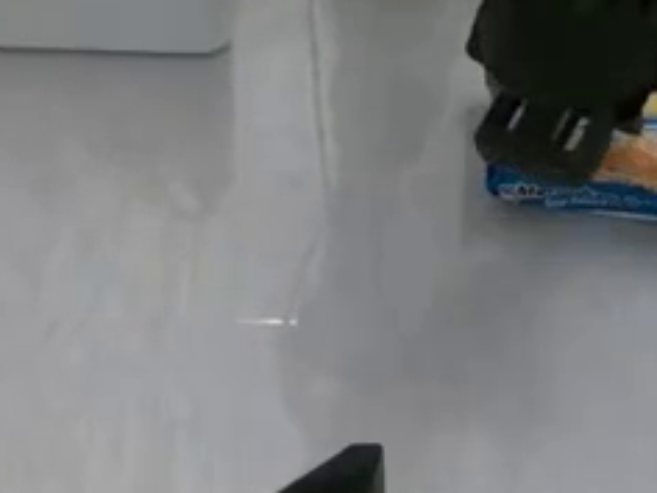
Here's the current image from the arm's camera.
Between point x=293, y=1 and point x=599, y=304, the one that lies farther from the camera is point x=293, y=1.
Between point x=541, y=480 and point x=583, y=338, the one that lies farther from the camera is point x=583, y=338.
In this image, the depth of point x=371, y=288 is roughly sixteen inches.
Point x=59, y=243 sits sixteen inches from the camera.
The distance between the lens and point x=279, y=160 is eighteen inches.
